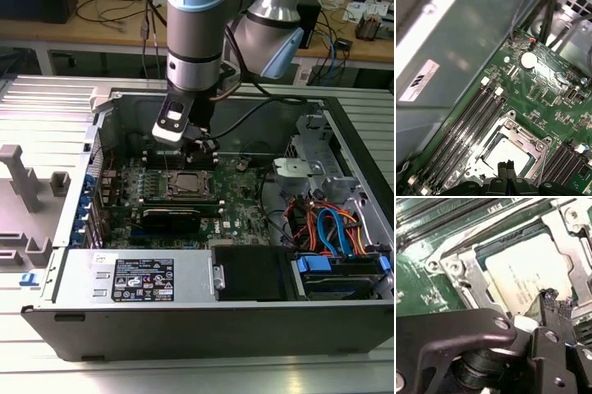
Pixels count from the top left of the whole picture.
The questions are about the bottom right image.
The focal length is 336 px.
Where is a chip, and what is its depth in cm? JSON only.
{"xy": [524, 273], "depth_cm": 18.6}
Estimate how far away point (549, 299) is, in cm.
15.8
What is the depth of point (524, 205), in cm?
17.3
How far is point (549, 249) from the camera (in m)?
0.180
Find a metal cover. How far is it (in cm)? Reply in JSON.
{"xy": [586, 248], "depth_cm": 18.2}
